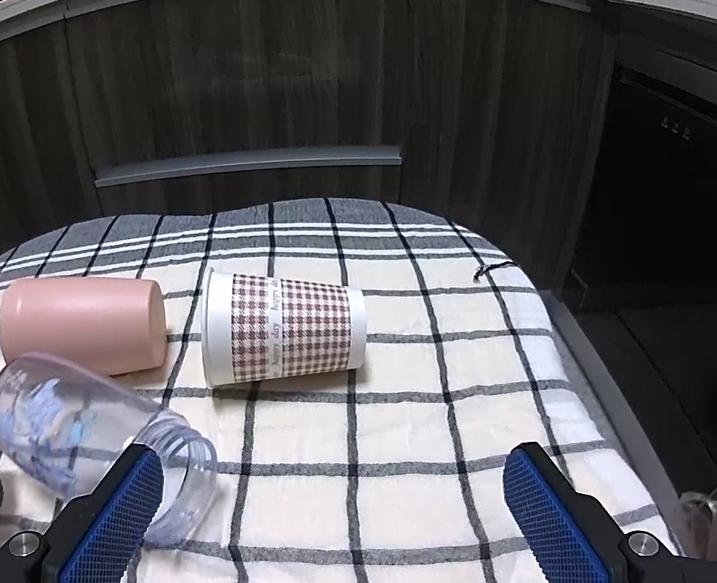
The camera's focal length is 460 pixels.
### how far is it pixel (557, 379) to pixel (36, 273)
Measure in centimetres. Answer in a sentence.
Measured point to point, pixel (557, 379) and pixel (36, 273) are 48.6 centimetres apart.

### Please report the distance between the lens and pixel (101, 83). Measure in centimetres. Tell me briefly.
Pixel (101, 83) is at a depth of 66.9 centimetres.

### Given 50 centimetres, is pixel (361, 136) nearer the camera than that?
no

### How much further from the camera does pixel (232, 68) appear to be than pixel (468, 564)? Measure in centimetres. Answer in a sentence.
Along the depth axis, pixel (232, 68) lies beyond pixel (468, 564) by 51.7 centimetres.

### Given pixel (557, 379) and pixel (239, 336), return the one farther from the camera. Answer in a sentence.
Of pixel (557, 379) and pixel (239, 336), the one with the larger depth is pixel (557, 379).

